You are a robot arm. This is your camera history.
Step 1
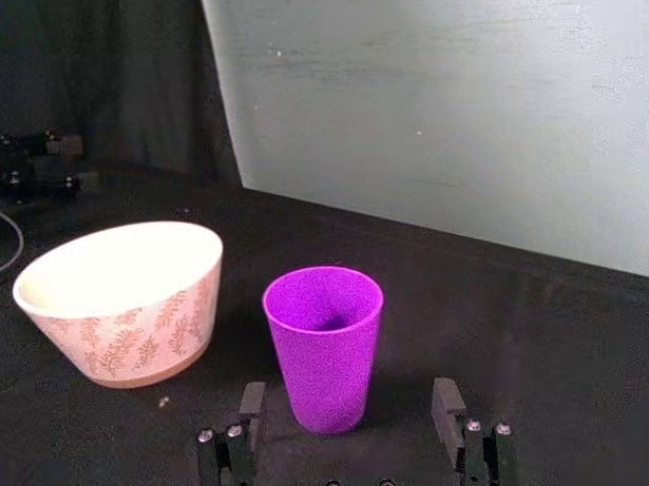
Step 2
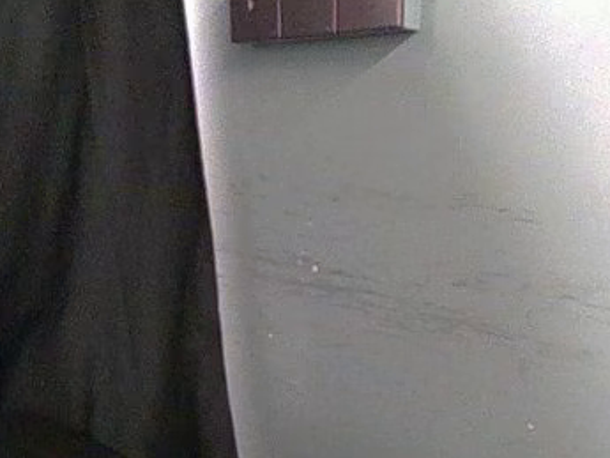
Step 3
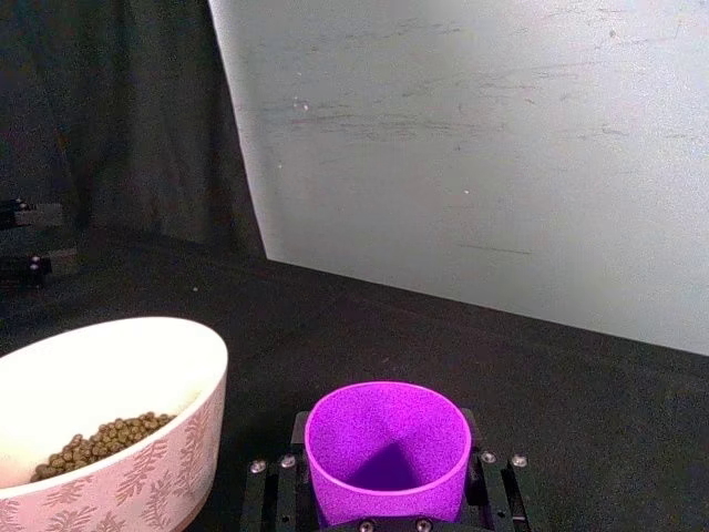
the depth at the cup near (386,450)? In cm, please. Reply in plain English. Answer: Somewhere near 16.4 cm.
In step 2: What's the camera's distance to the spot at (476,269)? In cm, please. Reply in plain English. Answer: I'd say 78.7 cm.
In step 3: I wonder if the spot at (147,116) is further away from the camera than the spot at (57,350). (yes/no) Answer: Yes
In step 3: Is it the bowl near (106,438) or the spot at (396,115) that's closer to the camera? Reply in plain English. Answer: Pretty sure it's the bowl near (106,438).
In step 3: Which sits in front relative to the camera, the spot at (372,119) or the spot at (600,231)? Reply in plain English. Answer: The spot at (600,231), it seems.
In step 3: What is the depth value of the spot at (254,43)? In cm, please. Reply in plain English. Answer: Looks like 84.0 cm.
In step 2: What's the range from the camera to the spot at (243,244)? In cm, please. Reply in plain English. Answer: 103.3 cm, roughly.
